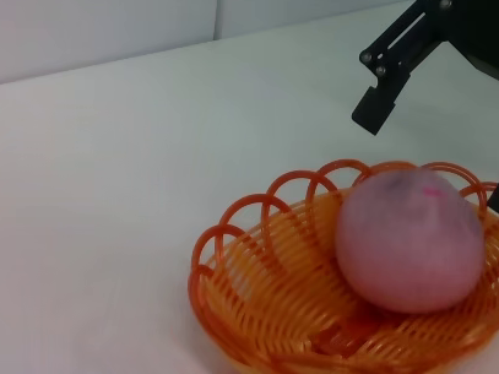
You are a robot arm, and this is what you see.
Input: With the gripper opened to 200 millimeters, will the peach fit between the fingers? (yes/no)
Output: yes
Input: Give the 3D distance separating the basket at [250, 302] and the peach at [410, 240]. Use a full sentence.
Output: The basket and the peach are 68 millimeters apart.
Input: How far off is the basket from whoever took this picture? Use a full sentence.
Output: Measured from the camera, the basket is 295 millimeters away.
